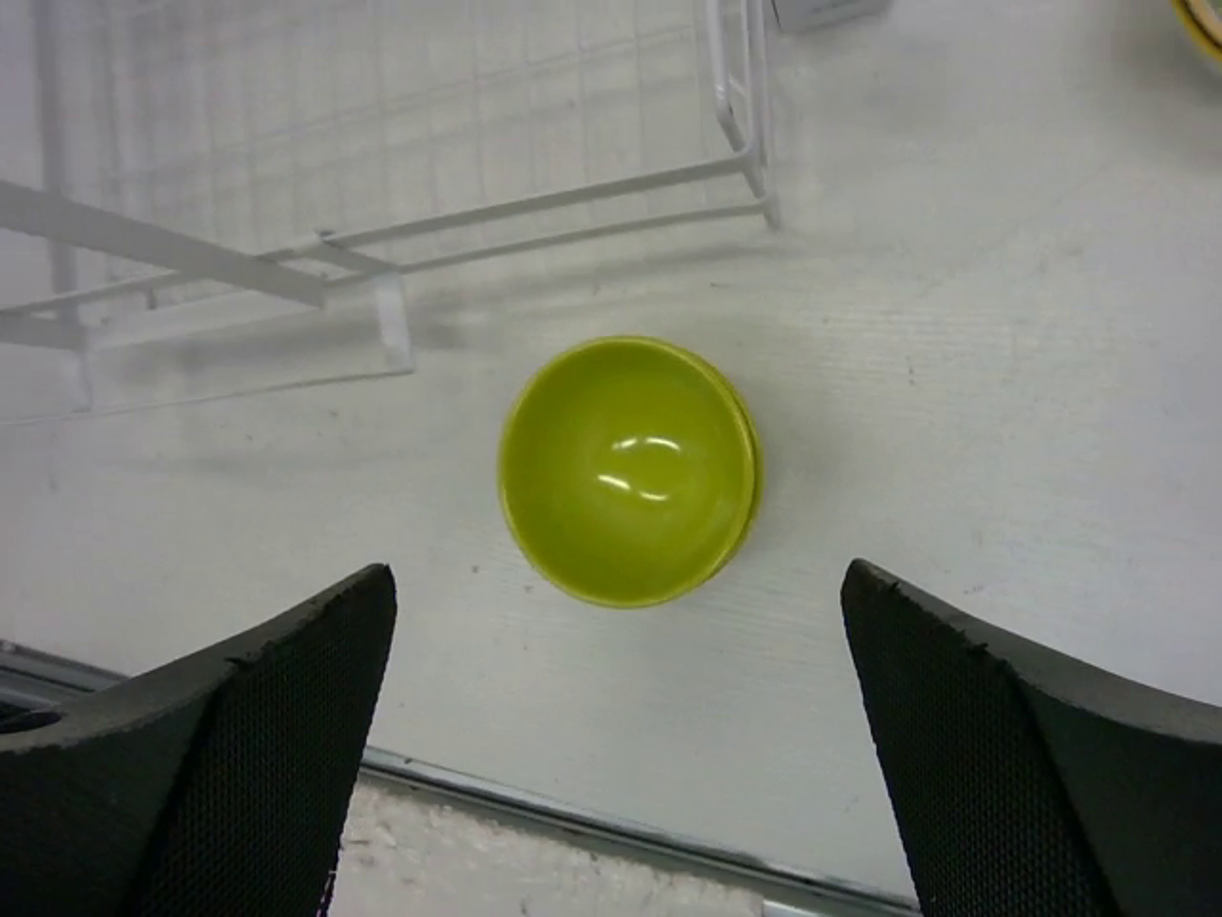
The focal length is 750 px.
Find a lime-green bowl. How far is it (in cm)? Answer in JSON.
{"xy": [627, 469], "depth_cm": 35.1}
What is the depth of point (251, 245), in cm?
44.1
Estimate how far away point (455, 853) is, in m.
0.41
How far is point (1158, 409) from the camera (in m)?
0.31
